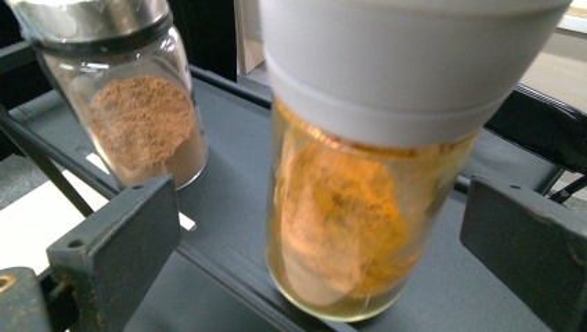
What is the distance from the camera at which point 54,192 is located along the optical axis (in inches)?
20.49

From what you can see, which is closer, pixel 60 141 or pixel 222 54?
pixel 60 141

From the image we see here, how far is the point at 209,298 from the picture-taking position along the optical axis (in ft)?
1.367

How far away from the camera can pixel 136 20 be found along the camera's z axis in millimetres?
122

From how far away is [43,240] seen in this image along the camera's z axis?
0.462 meters

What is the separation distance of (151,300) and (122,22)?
39.7cm

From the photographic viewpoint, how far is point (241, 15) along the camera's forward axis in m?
1.680

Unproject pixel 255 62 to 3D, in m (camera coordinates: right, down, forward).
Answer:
(-0.235, -0.644, 1.882)

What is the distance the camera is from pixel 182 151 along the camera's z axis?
0.165 m

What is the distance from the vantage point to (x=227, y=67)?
5.507 ft

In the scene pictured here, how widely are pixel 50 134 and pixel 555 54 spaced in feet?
4.977

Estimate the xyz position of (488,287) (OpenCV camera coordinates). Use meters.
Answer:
(0.093, 0.058, 0.143)

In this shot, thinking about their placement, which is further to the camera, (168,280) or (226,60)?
(226,60)

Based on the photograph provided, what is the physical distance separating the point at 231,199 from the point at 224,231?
0.021m

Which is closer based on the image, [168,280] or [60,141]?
[60,141]

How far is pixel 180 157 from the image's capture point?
0.544ft

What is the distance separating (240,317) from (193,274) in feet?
0.309
